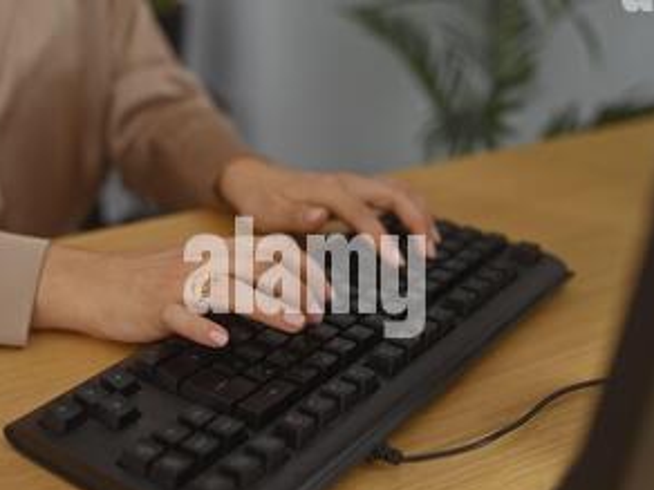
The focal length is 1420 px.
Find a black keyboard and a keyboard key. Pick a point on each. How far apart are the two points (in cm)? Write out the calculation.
Black keyboard: pixel (274, 401), depth ≈ 83.3 cm
Keyboard key: pixel (216, 390), depth ≈ 84.9 cm
Gap in the image plane ≈ 3.6 cm
Depth gap = 84.9 - 83.3 = 1.6 cm
Total distance = √(gap in the image plane² + depth gap²) = √(3.6² + 1.6²) = 3.9 cm
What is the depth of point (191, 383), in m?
0.860
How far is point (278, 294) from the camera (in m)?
0.949
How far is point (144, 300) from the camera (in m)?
0.960
